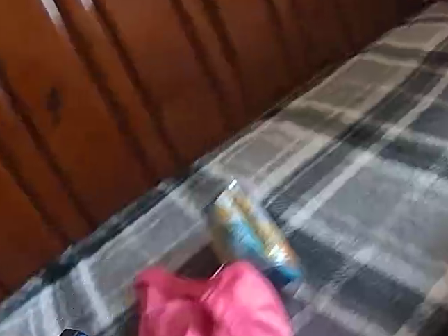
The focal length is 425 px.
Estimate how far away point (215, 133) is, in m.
0.491
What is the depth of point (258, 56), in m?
0.503
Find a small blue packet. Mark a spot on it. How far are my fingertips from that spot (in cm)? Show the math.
Where the fingertips would meet: at (272, 313), depth ≈ 13.1 cm
Small blue packet: at (254, 236), depth ≈ 30.4 cm
Ahead = object depth - fingertip depth = 30.4 - 13.1 = 17.3 cm
Right of the fingertips ≈ -1.3 cm
Down from the fingertips ≈ -1.1 cm
Total distance = √(ahead² + right² + down²) = √(17.3² + (-1.3)² + (-1.1)²) = 17.4 cm
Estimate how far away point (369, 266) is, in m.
0.295
